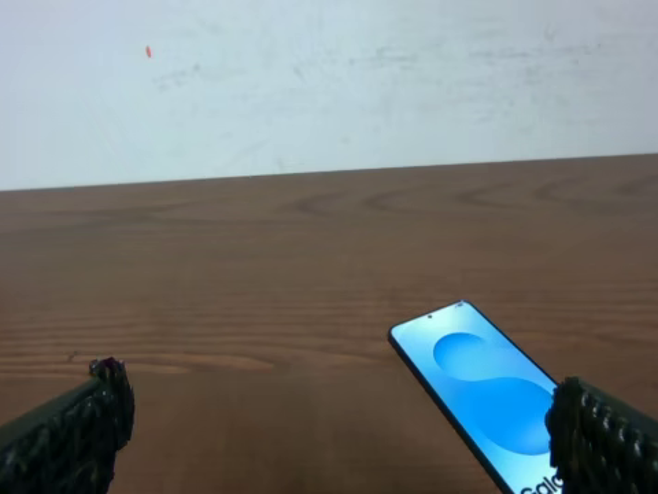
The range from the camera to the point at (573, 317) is 34 centimetres.
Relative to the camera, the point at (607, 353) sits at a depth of 31 centimetres.
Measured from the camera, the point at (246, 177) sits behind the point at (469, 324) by 28 centimetres.
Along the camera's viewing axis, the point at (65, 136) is 58 centimetres out.
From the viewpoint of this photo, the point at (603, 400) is 8 centimetres away.
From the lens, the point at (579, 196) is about 51 centimetres away.
